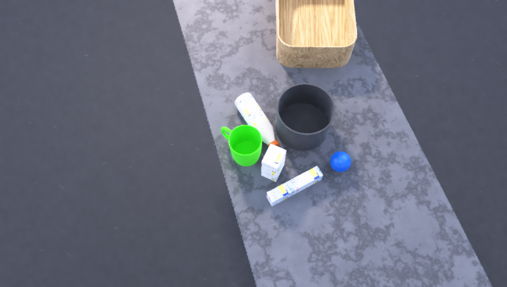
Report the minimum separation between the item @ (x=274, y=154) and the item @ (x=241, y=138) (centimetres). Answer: 2.2
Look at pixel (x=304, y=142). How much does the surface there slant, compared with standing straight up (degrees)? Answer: 0
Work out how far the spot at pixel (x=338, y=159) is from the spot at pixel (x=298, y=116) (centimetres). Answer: 18.9
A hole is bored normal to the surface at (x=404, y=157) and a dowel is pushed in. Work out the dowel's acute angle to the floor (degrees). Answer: 90
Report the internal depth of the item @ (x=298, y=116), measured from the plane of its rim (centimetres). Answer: 10.3
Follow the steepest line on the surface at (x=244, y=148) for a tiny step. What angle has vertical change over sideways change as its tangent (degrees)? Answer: 0
